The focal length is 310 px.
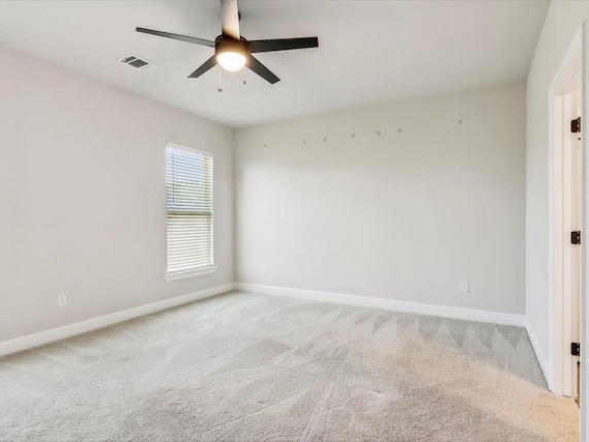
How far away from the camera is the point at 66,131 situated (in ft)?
10.5

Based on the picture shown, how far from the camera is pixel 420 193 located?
3955 mm

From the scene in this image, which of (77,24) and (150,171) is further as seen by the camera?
(150,171)

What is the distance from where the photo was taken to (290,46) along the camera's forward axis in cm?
214

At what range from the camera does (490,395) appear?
2.08 metres

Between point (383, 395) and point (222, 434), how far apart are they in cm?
107

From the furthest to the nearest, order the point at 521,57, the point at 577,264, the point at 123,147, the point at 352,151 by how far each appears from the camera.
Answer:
the point at 352,151, the point at 123,147, the point at 521,57, the point at 577,264

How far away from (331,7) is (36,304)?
367 cm

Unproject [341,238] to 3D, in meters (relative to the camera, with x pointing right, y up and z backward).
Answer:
(0.67, -0.25, -4.46)

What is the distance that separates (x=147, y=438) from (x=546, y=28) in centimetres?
384

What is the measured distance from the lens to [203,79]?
11.1 ft

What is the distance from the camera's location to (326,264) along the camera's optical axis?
457 cm

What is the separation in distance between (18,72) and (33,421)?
2.90m

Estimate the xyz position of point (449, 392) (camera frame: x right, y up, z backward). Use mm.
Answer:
(1070, -1184, -2123)

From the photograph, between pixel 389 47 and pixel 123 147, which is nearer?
pixel 389 47

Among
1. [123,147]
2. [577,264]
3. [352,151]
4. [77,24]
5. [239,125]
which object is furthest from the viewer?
[239,125]

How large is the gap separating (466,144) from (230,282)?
4045 mm

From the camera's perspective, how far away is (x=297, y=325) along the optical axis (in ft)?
11.5

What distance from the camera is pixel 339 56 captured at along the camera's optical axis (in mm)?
2919

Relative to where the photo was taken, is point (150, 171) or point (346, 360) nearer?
point (346, 360)

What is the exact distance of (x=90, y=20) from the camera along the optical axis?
2.40m

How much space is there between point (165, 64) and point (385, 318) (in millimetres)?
3687

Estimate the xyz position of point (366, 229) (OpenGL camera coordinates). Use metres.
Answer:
(1.00, -0.12, -4.27)
